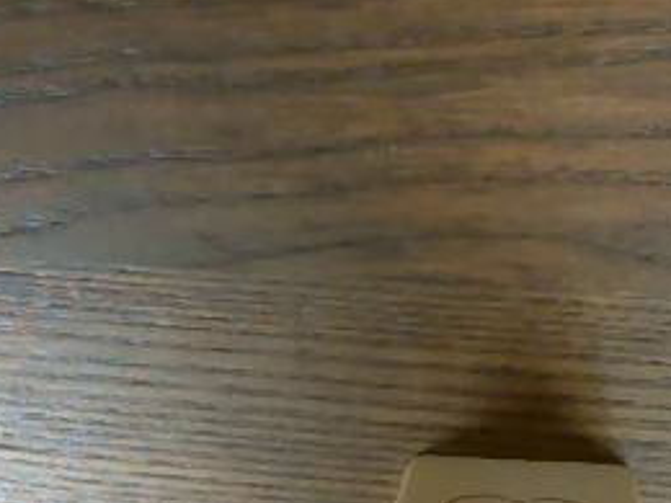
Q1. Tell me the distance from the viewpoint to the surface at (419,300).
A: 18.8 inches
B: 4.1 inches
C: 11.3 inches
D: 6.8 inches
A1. B

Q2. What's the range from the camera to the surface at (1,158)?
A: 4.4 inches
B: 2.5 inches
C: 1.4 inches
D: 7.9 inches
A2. A

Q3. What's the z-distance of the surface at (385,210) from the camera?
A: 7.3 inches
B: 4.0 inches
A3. B

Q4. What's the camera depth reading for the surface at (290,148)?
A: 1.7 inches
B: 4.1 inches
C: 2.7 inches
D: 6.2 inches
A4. B

